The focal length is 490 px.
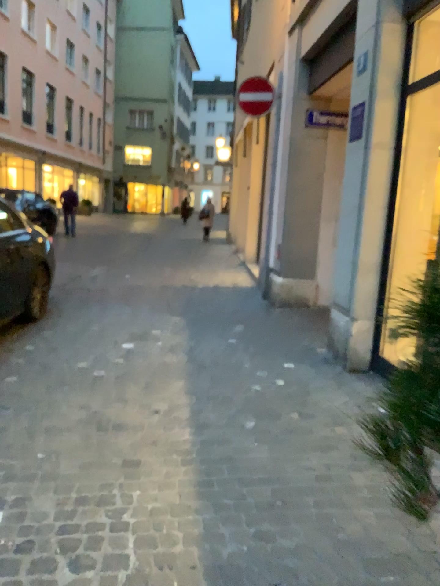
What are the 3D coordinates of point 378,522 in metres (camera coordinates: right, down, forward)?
(0.66, 0.98, 2.05)

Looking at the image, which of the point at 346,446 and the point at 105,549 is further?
the point at 346,446

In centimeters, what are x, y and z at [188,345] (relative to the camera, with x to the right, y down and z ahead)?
(-28, 53, 440)

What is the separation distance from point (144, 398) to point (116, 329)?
1648 mm

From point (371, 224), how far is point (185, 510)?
2.59 m

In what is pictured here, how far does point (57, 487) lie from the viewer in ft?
7.31

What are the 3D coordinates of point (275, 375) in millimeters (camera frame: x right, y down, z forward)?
(426, 679, 3758)

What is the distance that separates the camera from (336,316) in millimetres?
4387

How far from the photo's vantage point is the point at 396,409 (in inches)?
27.1

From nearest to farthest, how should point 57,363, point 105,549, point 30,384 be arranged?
point 105,549 → point 30,384 → point 57,363

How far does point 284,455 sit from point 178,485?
609 millimetres

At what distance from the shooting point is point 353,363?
3.71 metres

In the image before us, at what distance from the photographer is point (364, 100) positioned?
3.77 meters

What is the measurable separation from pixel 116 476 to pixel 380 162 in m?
2.86

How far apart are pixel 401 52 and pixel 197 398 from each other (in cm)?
291

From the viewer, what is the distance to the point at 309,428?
9.53ft

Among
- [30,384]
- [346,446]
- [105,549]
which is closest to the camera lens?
[105,549]

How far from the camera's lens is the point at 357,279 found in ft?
12.9

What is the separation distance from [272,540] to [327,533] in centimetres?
23

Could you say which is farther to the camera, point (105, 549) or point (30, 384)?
point (30, 384)

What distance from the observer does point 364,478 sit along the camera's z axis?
2367 millimetres

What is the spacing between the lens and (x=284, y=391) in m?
3.45
